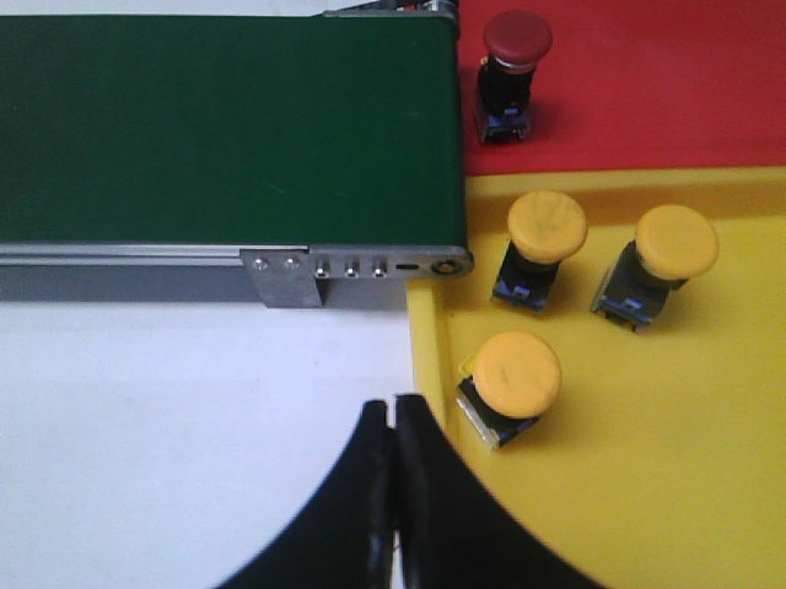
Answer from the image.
**Which sits further from the lens, the yellow tray or the yellow mushroom-capped button at 517,373?**
Looks like the yellow tray.

**How far back from the lens is the round red button cap?**
It's roughly 338 millimetres from the lens.

**Would you mind estimating how wide the yellow mushroom-capped button at 517,373 is?**
That'd be about 37 millimetres.

